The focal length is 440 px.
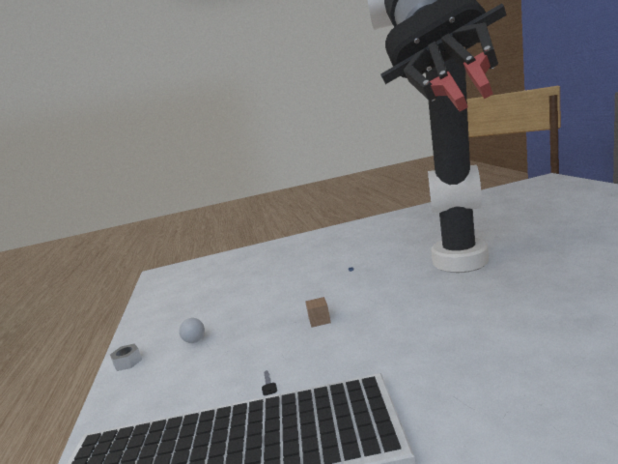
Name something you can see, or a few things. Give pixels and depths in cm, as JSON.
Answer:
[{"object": "block", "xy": [318, 311], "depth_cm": 68.0}, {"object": "nut", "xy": [126, 357], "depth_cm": 66.2}, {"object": "key", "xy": [268, 385], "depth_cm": 55.9}, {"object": "ball", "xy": [191, 330], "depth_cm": 68.8}]

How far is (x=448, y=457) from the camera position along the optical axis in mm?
409

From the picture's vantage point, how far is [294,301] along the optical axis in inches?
31.01

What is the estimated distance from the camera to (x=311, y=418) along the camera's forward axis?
468 mm

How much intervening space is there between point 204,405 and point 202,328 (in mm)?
168

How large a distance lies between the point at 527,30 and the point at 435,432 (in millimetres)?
2667

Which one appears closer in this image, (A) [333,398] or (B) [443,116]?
(A) [333,398]

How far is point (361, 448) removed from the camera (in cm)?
42.0

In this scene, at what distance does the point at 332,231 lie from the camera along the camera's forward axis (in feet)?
3.742

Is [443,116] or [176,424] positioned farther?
[443,116]

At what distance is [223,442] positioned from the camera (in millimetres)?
457

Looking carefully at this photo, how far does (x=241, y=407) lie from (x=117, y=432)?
14.7 centimetres

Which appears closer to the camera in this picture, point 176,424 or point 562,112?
point 176,424

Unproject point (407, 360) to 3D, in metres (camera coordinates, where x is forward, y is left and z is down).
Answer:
(0.562, -0.125, 0.163)

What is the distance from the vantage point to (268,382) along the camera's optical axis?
56.6 cm

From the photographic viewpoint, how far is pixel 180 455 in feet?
1.477

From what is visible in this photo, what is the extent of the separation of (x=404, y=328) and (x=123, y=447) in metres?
0.385

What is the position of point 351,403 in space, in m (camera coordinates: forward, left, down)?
(0.478, -0.045, 0.186)
